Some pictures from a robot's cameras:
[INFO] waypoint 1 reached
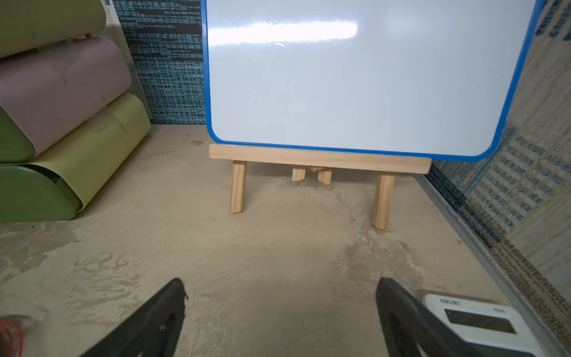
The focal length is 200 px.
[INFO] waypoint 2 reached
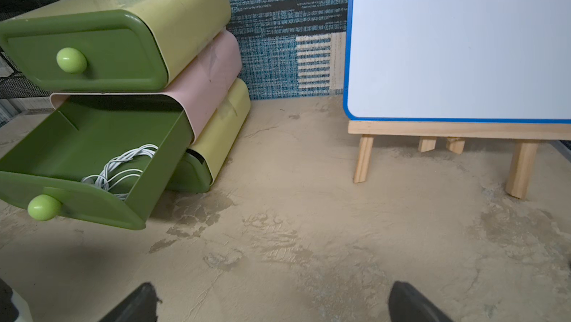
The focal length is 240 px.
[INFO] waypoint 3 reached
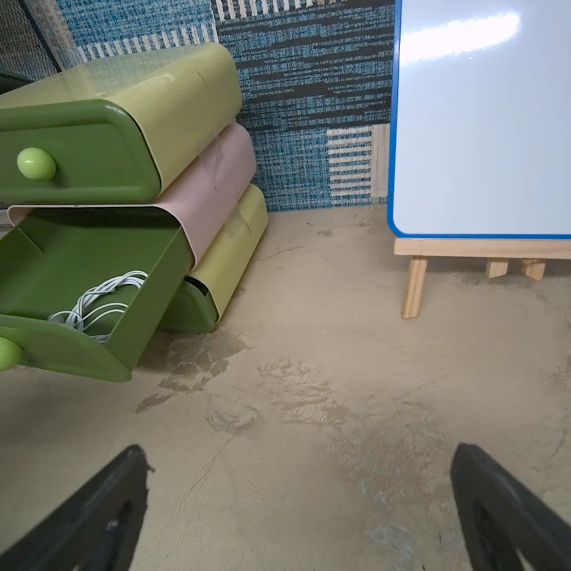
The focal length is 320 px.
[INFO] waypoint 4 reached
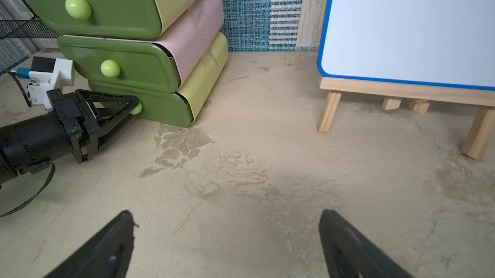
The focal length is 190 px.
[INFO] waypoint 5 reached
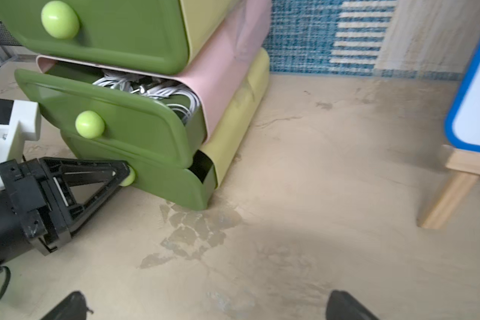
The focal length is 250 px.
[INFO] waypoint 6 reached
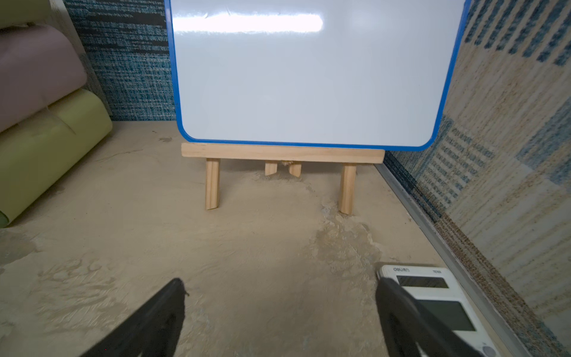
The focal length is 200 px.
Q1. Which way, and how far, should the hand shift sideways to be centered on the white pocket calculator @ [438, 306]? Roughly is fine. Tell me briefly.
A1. Around 15 centimetres right.

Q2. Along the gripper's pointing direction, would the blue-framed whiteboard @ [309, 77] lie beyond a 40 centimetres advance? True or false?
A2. False

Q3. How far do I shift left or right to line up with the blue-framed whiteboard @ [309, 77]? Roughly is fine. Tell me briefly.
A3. 3 centimetres right to line up with the blue-framed whiteboard @ [309, 77].

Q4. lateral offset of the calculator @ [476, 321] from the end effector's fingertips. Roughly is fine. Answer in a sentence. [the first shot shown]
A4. My estimate is 16 centimetres right.

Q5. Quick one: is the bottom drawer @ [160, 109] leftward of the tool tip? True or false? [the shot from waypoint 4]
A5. True

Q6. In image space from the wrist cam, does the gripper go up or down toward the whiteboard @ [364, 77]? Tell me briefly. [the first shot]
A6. Up.

